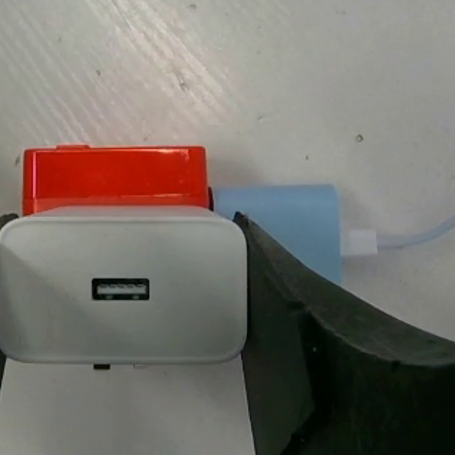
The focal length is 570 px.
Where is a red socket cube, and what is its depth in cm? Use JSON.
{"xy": [112, 172], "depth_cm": 16.2}
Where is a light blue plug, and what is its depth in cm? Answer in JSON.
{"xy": [284, 224], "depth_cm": 17.5}
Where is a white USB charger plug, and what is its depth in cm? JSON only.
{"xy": [121, 286], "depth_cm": 11.7}
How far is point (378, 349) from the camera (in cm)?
6.7
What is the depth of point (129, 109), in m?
0.222
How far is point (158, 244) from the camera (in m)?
0.117
